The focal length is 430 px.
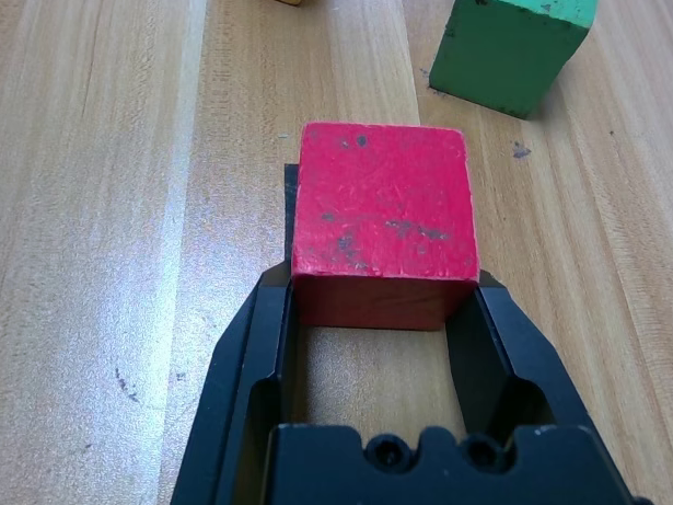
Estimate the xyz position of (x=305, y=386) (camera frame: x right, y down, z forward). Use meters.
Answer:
(-0.008, 0.036, 0.118)

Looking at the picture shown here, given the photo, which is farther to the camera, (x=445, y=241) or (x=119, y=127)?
(x=119, y=127)

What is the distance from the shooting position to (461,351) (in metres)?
0.106

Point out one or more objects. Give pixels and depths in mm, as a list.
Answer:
- red block (382, 216): 97 mm

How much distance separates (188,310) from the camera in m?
0.124

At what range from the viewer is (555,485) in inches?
2.19

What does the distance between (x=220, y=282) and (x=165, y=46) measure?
0.097m

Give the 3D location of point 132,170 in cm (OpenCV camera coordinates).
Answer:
(-6.6, -2.7, 14.0)

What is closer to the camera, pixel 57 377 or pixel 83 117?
pixel 57 377

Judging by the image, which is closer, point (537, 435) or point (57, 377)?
point (537, 435)

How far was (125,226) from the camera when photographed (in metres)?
0.132

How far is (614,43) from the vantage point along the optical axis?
176 millimetres

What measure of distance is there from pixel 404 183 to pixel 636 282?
0.295 ft

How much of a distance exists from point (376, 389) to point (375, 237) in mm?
47

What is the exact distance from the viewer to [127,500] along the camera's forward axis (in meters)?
0.104

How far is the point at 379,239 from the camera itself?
0.311 feet

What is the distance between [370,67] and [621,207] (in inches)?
3.99

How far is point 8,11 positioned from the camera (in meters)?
0.163
